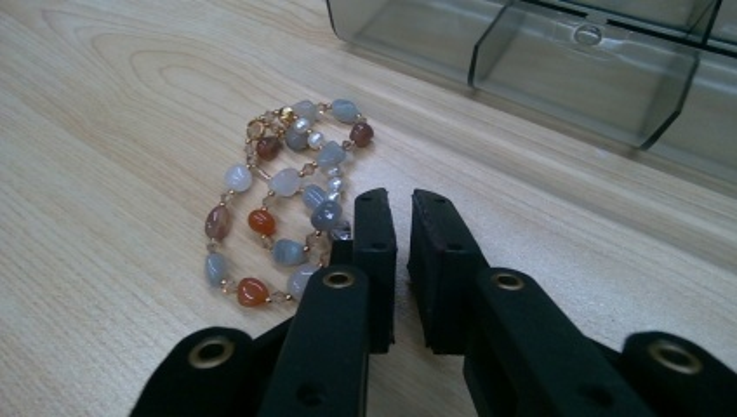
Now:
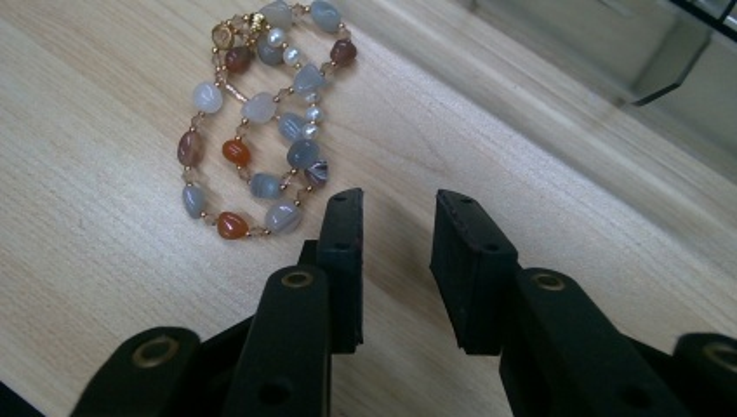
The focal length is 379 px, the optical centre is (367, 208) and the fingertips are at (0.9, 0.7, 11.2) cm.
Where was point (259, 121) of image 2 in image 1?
[285, 195]
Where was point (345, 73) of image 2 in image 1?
[363, 153]
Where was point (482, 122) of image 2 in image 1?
[498, 182]
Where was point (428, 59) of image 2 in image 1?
[439, 137]
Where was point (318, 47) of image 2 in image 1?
[339, 135]
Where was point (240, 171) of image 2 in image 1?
[264, 240]
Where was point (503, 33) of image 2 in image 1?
[504, 112]
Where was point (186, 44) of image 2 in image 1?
[223, 142]
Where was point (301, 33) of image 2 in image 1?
[324, 127]
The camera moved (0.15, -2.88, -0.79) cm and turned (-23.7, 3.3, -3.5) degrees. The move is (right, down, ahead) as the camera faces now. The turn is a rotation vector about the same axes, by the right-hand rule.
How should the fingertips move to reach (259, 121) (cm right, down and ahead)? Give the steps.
Same point in image 1: (285, 195)
Lens distortion: small
With the camera's turn undone = (285, 195) rotated by (23.7, -3.3, 3.5) degrees = (257, 18)
Shift in y = 18 - 121 = -103 px
Pixels from centre = 18 - 208 = -190 px
Depth = (focal length * move down - pixels from centre * move ahead) / shift = (379 * (-2.88) - (-190) * (-0.79)) / (-103) = (-1091.52 - 150.1) / (-103) = -1241.62 / (-103) = 12.1 cm
Right of the camera = (x - centre x) * depth / focal length = (259 - 367) * 12.1 / 379 = -3.4 cm
Down from the camera = (y - centre y) * depth / focal length = (121 - 208) * 12.1 / 379 = -2.8 cm
From the fingertips = (right, down, depth) - fingertips = (-3.4, -2.8, 12.1) - (0.9, 0.7, 11.2) = (-4.3, -3.5, 0.9) cm
Would closing now pinch that exact spot? no
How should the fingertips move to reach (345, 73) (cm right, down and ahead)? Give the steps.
Same point in image 1: (363, 153)
Lens distortion: small
With the camera's turn undone = (363, 153) rotated by (23.7, -3.3, 3.5) degrees = (348, -30)
Shift in y = -30 - 73 = -103 px
Pixels from centre = -30 - 208 = -238 px
Depth = (focal length * move down - pixels from centre * move ahead) / shift = (379 * (-2.88) - (-238) * (-0.79)) / (-103) = (-1091.52 - 188.02) / (-103) = -1279.54 / (-103) = 12.4 cm
Right of the camera = (x - centre x) * depth / focal length = (345 - 367) * 12.4 / 379 = -0.7 cm
Down from the camera = (y - centre y) * depth / focal length = (73 - 208) * 12.4 / 379 = -4.4 cm
From the fingertips = (right, down, depth) - fingertips = (-0.7, -4.4, 12.4) - (0.9, 0.7, 11.2) = (-1.6, -5.1, 1.2) cm
Would closing now pinch that exact spot? no
